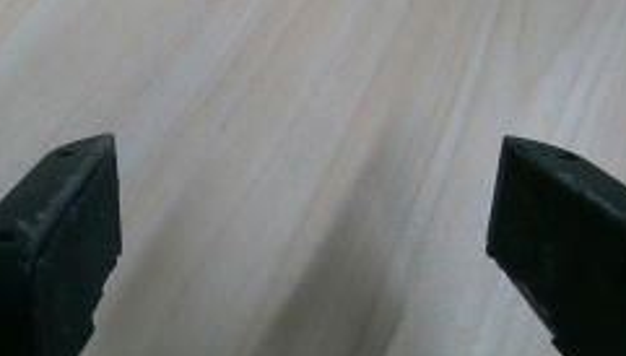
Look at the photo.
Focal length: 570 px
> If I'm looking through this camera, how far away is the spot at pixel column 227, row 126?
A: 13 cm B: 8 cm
A
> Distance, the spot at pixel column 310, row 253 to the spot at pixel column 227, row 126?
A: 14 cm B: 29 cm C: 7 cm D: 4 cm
D
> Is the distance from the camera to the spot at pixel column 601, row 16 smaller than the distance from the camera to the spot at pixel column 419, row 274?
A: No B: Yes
A
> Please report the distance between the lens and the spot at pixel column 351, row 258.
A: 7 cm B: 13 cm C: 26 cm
B
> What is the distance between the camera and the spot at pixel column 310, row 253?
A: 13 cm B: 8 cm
A
